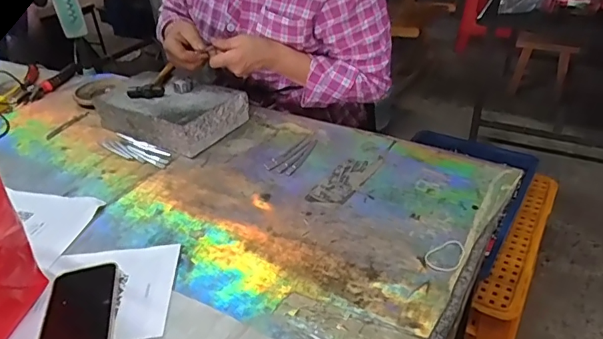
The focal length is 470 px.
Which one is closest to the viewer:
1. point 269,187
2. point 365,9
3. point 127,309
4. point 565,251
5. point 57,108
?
point 127,309

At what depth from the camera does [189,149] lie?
29.74 inches

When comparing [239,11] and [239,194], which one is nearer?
[239,194]

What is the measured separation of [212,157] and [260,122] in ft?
0.419

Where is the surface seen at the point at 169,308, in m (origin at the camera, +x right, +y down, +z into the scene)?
(-0.143, 0.150, 0.510)

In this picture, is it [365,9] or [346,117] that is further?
[346,117]

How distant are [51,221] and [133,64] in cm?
186.8

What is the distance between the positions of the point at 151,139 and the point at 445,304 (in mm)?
537

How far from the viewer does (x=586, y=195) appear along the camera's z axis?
4.411ft

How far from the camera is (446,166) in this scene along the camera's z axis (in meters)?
0.697

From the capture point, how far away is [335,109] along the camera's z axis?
1.013 meters

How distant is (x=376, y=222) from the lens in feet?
2.011

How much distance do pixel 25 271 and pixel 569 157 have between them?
1570mm

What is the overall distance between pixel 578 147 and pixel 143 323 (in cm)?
146.0

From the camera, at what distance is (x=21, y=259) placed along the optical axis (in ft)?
1.740

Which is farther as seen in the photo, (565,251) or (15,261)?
(565,251)

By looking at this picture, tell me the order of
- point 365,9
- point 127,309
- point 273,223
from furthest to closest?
point 365,9 > point 273,223 > point 127,309

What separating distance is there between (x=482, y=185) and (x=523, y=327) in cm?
56.4

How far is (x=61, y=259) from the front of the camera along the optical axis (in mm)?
577

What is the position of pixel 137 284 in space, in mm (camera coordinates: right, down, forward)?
(-189, 132, 542)

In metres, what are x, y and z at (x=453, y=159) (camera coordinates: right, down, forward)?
(0.230, -0.015, 0.712)

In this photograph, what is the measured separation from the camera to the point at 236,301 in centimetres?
51.4

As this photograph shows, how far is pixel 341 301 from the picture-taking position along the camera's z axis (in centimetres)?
51.1
